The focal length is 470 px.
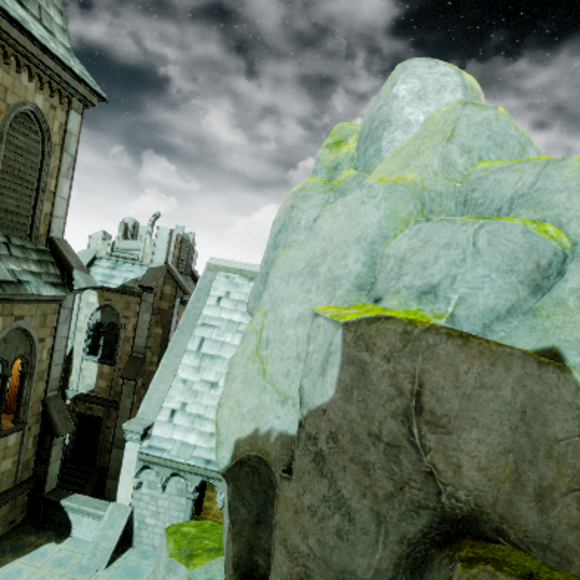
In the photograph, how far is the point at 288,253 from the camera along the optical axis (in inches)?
291

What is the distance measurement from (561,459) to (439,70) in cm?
774

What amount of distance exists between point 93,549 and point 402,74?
1452 centimetres

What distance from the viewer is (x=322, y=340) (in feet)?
17.0

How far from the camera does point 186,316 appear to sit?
17832 mm

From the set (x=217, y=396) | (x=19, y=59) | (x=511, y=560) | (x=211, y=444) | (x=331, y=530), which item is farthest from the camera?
(x=217, y=396)

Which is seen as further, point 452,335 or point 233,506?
point 233,506

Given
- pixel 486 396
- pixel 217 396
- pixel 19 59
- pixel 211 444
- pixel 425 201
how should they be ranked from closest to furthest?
pixel 486 396 → pixel 425 201 → pixel 19 59 → pixel 211 444 → pixel 217 396

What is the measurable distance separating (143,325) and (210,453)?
1176cm

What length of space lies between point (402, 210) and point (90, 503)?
13706 mm

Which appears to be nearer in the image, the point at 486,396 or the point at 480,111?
the point at 486,396

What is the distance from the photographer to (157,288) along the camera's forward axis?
24.3 metres

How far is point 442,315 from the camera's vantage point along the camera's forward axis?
179 inches

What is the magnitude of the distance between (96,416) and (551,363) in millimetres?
24481

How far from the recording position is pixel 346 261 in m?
6.03

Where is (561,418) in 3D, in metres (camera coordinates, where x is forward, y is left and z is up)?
(4.02, -2.22, -1.07)

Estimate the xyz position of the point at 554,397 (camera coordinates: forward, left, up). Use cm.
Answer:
(404, -217, -91)

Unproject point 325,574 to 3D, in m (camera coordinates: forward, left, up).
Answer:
(4.52, -0.33, -2.79)

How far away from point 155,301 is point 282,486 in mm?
20540

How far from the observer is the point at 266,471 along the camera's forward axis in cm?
586

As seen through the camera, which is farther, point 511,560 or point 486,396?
point 486,396

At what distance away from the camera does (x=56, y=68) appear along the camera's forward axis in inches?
522

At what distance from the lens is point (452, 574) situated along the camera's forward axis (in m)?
3.42
